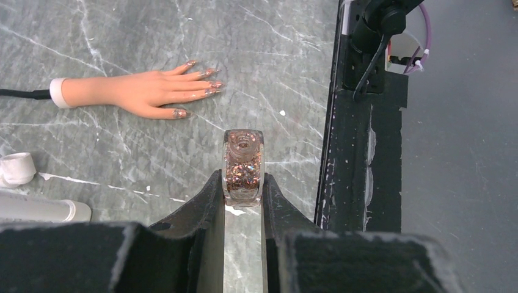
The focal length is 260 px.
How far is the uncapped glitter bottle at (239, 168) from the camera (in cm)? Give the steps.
Physical span ≈ 2.0 cm
Edge pixels: (222, 168), (264, 168)
Span in pixels = 264 - 222 = 42 px
Depth = focal length · physical span / span in pixels = 260 · 2.0 / 42 = 12.4 cm
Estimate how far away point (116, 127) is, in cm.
43.3
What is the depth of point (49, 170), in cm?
41.0
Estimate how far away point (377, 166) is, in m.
0.41
